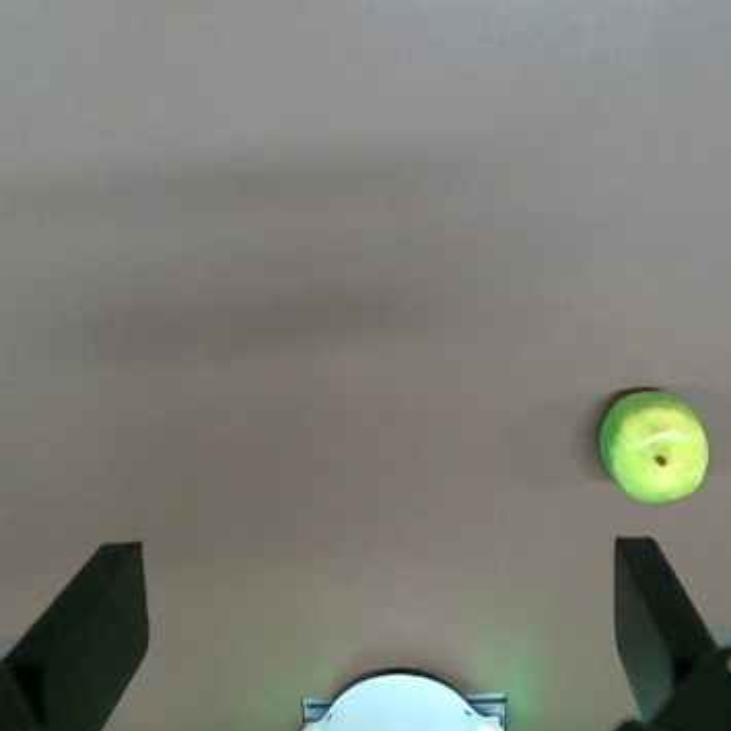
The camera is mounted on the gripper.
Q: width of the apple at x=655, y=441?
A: 7.7 cm
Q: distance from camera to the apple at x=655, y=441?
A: 58.1 cm
